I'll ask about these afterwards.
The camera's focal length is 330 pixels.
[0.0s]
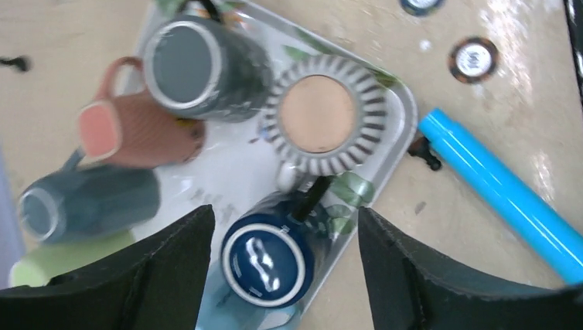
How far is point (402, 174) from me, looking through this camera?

The distance from the camera to point (402, 174) is 31.3 cm.

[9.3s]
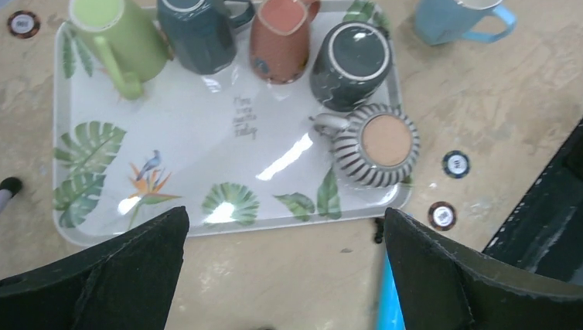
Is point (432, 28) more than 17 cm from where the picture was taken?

Yes.

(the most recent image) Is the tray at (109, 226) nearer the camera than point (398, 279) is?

No.

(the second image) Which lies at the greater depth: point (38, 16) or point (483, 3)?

Of point (38, 16) and point (483, 3), the one with the larger depth is point (38, 16).

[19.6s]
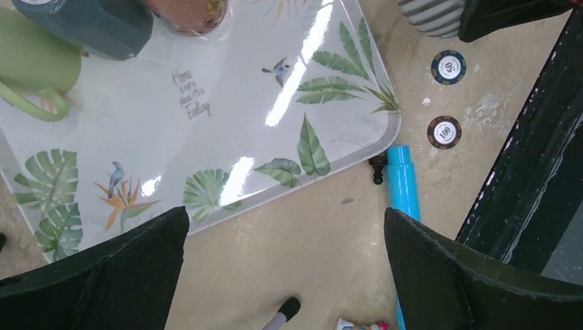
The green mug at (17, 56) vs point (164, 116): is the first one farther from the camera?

No.

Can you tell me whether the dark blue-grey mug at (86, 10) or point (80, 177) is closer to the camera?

In the depth comparison of the dark blue-grey mug at (86, 10) and point (80, 177), the closer one is the dark blue-grey mug at (86, 10).

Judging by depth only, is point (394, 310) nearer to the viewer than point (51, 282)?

No.

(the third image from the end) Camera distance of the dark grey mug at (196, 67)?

The distance between the lens and the dark grey mug at (196, 67) is 26.8 cm.

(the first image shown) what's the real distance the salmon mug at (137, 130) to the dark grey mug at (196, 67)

The estimated distance from the dark grey mug at (196, 67) to the salmon mug at (137, 130) is 7.9 cm.

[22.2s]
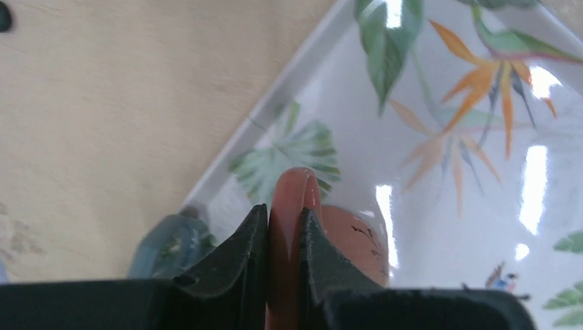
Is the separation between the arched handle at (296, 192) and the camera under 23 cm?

Yes.

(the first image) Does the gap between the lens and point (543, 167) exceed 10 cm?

Yes.

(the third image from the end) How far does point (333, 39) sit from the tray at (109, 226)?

Measured in 3D, the distance from the tray at (109, 226) to point (333, 39) is 35.2 cm.

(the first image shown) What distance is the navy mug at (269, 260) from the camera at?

In camera coordinates, the navy mug at (269, 260) has a depth of 26.7 cm.

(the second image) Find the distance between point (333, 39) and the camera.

Point (333, 39) lies at roughly 37.2 cm from the camera.

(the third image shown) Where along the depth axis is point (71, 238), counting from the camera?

The camera is separated from point (71, 238) by 40.9 cm.

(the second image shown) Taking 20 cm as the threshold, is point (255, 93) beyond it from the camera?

Yes.

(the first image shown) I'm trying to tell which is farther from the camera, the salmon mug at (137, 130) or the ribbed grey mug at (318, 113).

As for the salmon mug at (137, 130) and the ribbed grey mug at (318, 113), the farther away is the salmon mug.

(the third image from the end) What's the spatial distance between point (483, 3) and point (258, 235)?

Going straight from point (483, 3) to point (258, 235) covers 39.4 cm.

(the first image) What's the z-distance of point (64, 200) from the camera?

From where the picture was taken, point (64, 200) is about 30.6 cm away.

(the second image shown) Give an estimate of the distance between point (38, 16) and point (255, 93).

The direct distance between point (38, 16) and point (255, 93) works out to 31.3 cm.

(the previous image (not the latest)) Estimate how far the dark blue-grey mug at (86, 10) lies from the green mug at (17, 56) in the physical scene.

From the green mug at (17, 56) to the dark blue-grey mug at (86, 10) it is 8.8 cm.

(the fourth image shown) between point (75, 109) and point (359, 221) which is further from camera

Comparing point (359, 221) and point (75, 109), the more distant object is point (75, 109).

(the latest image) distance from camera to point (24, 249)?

The depth of point (24, 249) is 31.4 cm.

